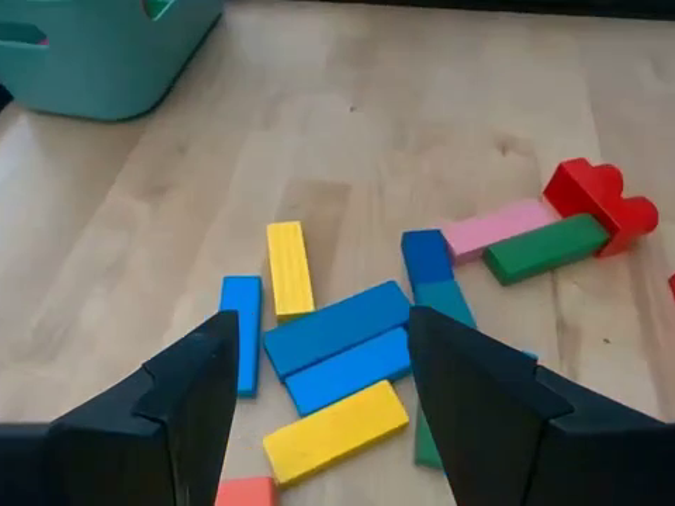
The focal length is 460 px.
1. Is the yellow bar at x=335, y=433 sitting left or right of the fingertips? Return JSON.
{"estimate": "right"}
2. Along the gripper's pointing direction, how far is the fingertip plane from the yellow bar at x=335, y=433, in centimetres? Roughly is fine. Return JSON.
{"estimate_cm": 9}
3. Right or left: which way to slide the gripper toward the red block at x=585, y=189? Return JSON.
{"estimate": "right"}
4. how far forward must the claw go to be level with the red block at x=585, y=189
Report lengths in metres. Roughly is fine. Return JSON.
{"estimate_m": 0.20}
